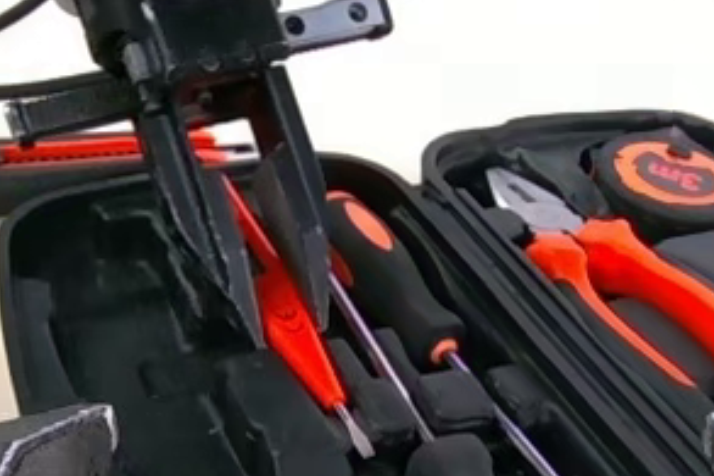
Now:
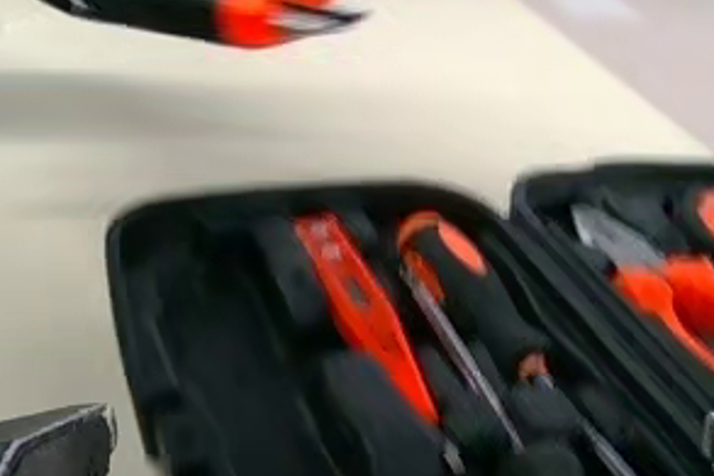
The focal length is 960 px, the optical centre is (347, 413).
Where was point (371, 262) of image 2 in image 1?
[278, 245]
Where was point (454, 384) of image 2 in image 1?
[362, 374]
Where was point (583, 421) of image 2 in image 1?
[495, 405]
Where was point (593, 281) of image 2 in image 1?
[506, 252]
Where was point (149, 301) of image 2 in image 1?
[45, 304]
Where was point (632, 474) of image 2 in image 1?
[545, 458]
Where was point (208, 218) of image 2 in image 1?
[103, 210]
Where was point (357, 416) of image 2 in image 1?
[260, 418]
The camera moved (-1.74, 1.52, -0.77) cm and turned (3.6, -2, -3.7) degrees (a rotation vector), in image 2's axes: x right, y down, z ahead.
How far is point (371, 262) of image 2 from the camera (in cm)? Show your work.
Same point in image 1: (278, 245)
Lens distortion: small
Without the rotation = (278, 245) rotated by (-3.6, 2, 3.7) degrees = (321, 304)
Disparity in x = 321 − 371 = -50 px
Pixels from centre = 321 − 347 = -26 px
Depth = (focal length × move right − pixels from centre × move ahead) / disparity = (960 × (-1.74) − (-26) × (-0.77)) / (-50) = (-1670.4 − 20.02) / (-50) = -1690.42 / (-50) = 33.8 cm
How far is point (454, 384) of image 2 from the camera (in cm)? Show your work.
Same point in image 1: (362, 374)
Lens distortion: small
Without the rotation = (362, 374) rotated by (-3.6, 2, 3.7) degrees = (396, 436)
Disparity in x = 396 − 454 = -58 px
Pixels from centre = 396 − 347 = 49 px
Depth = (focal length × move right − pixels from centre × move ahead) / disparity = (960 × (-1.74) − 49 × (-0.77)) / (-58) = (-1670.4 − (-37.73)) / (-58) = -1632.67 / (-58) = 28.1 cm
